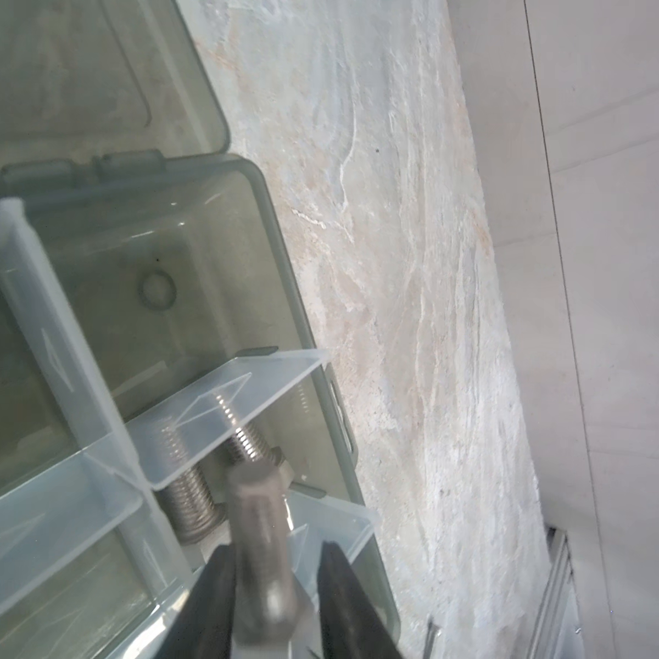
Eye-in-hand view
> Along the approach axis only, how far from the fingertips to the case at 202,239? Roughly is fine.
Around 10 centimeters to go.
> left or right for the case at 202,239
Left for the case at 202,239.
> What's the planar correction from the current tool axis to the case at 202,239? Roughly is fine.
The gripper should go 3 centimeters to the left and 6 centimeters up.
